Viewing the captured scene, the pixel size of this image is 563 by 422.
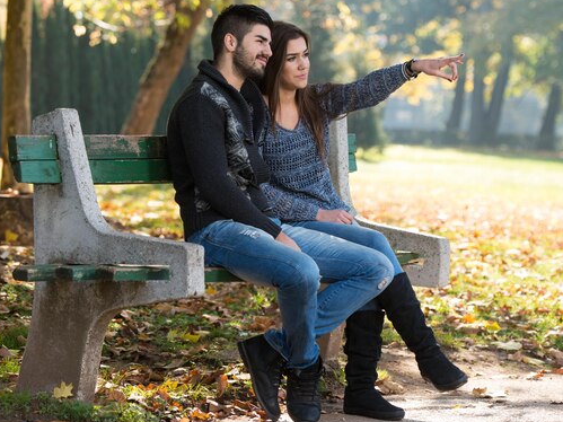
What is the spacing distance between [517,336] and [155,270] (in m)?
5.06

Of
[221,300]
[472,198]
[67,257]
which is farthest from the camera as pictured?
[472,198]

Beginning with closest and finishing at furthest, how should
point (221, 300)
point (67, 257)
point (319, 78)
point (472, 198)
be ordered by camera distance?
point (67, 257)
point (221, 300)
point (472, 198)
point (319, 78)

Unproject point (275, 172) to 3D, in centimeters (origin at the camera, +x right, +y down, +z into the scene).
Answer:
(-2, -17, 861)

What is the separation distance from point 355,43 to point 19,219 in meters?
49.2

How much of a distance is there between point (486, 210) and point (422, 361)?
770 inches

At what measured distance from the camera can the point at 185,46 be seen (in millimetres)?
28480

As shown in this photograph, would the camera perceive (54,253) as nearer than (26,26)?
Yes

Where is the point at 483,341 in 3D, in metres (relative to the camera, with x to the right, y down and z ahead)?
(1.16, 0.75, 11.38)

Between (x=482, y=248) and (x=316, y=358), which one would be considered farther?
(x=482, y=248)

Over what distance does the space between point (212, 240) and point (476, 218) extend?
1723cm

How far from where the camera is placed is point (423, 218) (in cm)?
2367

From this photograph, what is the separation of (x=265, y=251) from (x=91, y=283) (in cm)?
68

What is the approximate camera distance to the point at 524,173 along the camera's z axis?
51381mm

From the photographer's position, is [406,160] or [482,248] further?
[406,160]

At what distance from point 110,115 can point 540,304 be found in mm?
31522

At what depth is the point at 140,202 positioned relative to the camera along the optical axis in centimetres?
2454

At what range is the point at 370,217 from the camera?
2376 cm

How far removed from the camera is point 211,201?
25.1 ft

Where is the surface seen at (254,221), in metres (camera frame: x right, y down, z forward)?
(-0.10, 0.04, 7.67)

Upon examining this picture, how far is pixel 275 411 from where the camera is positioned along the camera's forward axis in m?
7.73

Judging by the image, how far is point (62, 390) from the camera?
7528 millimetres

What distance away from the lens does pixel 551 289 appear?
1459cm
